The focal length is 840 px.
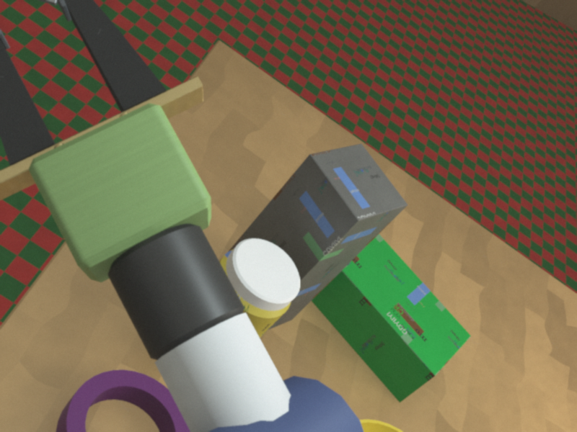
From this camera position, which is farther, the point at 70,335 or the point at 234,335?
the point at 70,335

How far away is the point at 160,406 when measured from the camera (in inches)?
27.21

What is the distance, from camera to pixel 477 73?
10.253ft

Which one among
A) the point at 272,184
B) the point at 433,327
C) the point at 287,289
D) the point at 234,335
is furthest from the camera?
the point at 272,184

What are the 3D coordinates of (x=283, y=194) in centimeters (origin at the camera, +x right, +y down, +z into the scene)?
(-0.4, -1.9, 73.6)

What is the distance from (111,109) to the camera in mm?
1920

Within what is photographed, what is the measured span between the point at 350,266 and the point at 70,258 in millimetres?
283

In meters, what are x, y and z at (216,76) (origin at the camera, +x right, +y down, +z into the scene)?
(-0.091, -0.175, 1.054)

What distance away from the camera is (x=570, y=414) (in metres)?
1.018

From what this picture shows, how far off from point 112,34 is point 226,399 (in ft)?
0.623

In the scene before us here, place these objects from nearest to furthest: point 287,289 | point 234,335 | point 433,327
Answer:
point 234,335, point 287,289, point 433,327

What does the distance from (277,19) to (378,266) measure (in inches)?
71.38

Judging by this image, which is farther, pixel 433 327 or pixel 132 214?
pixel 433 327

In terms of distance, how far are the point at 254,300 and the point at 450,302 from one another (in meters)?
0.427

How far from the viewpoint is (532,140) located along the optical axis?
9.916ft

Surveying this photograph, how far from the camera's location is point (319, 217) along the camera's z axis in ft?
2.342

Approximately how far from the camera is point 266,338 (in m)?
0.828

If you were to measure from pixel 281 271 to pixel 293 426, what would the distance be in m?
0.320

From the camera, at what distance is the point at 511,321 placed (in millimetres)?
1071

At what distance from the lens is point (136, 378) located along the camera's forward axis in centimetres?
69.0

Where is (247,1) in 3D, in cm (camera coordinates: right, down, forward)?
(-12.5, -65.1, 254.7)

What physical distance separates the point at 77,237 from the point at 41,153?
0.168ft
